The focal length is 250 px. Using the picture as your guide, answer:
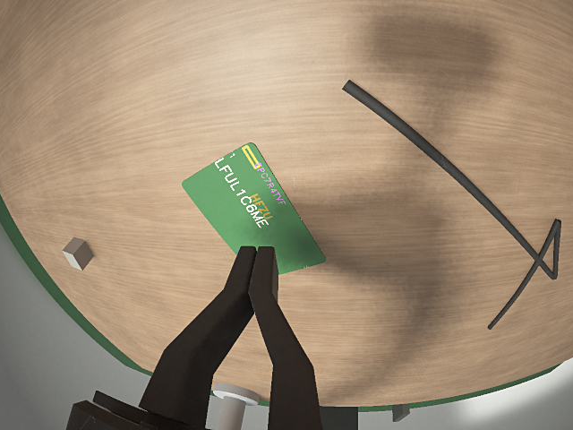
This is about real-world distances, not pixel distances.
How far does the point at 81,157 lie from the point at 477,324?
0.371 m

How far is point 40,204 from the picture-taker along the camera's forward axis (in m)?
0.192

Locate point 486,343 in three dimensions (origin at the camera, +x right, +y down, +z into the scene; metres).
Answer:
(0.228, 0.154, 0.204)

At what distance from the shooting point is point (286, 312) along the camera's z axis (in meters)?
0.199

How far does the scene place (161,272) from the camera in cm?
20.0

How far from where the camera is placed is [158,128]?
0.123 meters

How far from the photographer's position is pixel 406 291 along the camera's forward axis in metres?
0.164

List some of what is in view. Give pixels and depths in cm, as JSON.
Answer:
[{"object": "block", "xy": [78, 253], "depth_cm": 19.3}, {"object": "card", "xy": [252, 209], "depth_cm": 14.2}]

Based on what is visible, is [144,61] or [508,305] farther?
[508,305]

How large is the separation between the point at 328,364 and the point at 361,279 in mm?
161

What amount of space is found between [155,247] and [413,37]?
8.25 inches

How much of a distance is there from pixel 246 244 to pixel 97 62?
149 mm

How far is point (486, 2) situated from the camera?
0.056m

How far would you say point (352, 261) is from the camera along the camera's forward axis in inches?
6.04

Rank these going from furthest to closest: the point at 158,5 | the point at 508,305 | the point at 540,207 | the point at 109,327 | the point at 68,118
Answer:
the point at 109,327
the point at 508,305
the point at 68,118
the point at 540,207
the point at 158,5

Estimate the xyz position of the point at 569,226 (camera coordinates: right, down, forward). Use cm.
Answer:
(20.9, 0.9, 10.3)

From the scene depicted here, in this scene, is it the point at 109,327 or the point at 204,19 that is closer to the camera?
the point at 204,19

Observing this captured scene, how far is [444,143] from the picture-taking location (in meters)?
0.100
